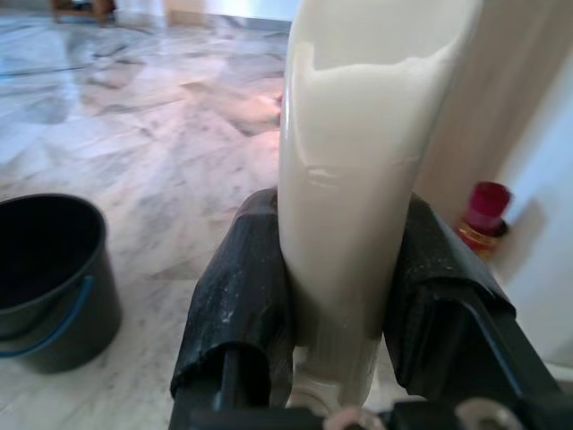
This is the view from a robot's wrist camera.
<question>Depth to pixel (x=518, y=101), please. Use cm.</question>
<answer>84.0</answer>
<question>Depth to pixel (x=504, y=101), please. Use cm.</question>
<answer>84.1</answer>
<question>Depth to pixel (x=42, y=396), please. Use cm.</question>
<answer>77.1</answer>
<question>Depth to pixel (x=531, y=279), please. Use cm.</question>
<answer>82.0</answer>
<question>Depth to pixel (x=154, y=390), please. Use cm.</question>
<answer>78.3</answer>
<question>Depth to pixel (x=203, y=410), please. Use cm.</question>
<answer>8.5</answer>
